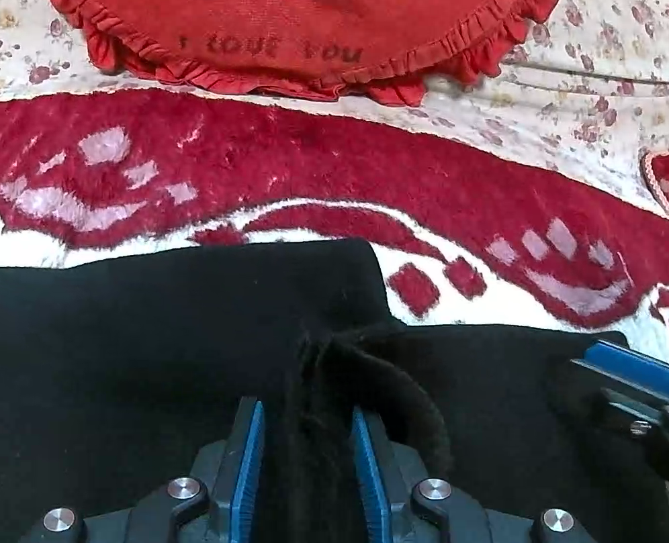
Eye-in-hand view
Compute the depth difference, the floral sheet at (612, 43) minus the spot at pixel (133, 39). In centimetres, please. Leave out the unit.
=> 10.5
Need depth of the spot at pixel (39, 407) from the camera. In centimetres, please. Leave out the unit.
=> 9.5
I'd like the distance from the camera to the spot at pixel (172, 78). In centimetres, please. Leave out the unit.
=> 29.4
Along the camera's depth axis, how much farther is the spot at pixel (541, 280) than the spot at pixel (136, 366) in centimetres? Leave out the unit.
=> 9.8
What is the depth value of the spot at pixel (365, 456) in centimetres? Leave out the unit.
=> 9.2
